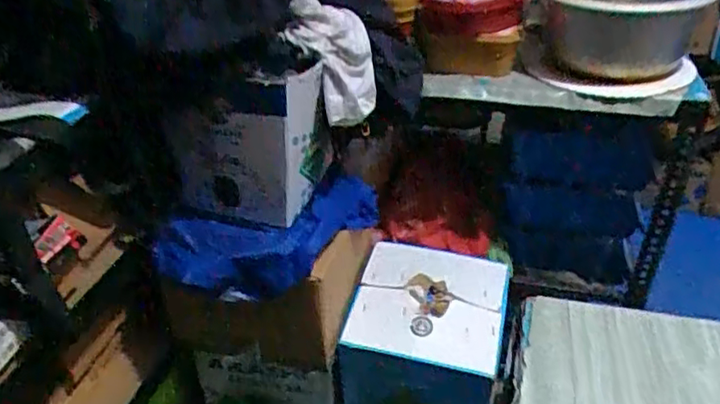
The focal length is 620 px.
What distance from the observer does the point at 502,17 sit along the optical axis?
3.238ft

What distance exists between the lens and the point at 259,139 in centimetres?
81.8

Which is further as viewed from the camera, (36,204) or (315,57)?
(315,57)

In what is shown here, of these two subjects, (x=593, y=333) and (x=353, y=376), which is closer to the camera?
(x=593, y=333)

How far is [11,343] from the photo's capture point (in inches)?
25.91

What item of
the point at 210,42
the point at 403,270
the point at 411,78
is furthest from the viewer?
the point at 403,270

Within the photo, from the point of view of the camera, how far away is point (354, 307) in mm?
1003

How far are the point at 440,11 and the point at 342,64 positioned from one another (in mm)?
205

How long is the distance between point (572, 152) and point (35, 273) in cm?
85.8

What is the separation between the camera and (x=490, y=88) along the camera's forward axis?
3.053 feet

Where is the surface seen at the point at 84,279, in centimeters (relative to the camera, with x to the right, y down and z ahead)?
(-34.7, 9.8, 77.5)

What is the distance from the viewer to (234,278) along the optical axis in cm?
86.8

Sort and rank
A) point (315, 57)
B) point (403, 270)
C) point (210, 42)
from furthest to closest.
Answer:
point (403, 270) → point (315, 57) → point (210, 42)

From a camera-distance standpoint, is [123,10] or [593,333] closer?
[593,333]

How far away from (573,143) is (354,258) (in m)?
0.430

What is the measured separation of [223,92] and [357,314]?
1.414ft

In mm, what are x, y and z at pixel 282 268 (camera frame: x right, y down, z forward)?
(-110, 94, 874)

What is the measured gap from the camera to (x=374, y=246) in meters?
1.152

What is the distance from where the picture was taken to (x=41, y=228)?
68.3cm

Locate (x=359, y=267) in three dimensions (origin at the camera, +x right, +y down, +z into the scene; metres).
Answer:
(-0.001, 0.116, 1.085)

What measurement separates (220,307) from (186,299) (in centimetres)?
5.1

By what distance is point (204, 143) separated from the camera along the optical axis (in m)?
0.822

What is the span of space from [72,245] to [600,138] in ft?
2.678
